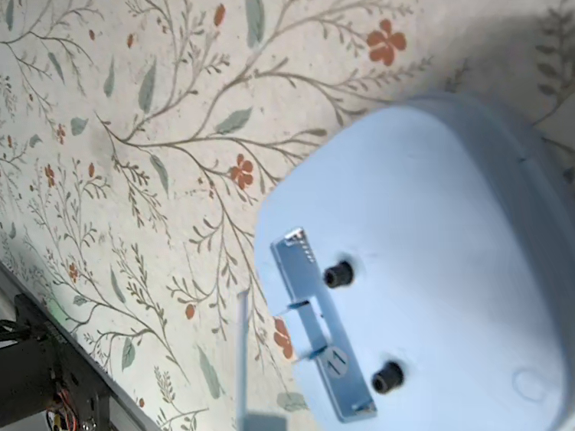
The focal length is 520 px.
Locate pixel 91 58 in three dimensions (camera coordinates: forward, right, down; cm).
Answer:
(33.3, -13.1, -9.6)

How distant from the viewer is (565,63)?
0.470 ft

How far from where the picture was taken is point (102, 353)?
39.0cm

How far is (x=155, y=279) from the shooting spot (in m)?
0.314

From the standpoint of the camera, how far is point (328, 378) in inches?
6.62

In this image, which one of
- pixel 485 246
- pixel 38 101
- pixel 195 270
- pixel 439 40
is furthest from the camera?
pixel 38 101

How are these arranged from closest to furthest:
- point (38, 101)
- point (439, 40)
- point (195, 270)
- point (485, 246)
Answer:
1. point (485, 246)
2. point (439, 40)
3. point (195, 270)
4. point (38, 101)

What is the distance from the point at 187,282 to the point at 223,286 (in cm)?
3.4

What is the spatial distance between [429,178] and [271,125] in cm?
10.5

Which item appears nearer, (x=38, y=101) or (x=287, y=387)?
(x=287, y=387)

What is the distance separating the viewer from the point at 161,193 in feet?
0.965

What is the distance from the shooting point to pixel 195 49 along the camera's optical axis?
0.253 meters

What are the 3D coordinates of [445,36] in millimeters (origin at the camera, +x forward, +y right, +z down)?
(165, 47, -51)

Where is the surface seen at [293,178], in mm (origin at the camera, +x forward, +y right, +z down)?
(163, 1, -11)

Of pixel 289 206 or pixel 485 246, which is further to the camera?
pixel 289 206

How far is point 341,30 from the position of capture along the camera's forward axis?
0.627 feet

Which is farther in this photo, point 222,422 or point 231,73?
point 222,422

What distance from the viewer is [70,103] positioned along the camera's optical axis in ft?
1.207

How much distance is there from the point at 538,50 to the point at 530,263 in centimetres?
6.1

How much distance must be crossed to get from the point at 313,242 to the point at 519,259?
0.201ft

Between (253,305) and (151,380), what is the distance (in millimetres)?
133

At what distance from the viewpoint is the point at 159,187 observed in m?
0.295

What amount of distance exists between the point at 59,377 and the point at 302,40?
37.1 cm
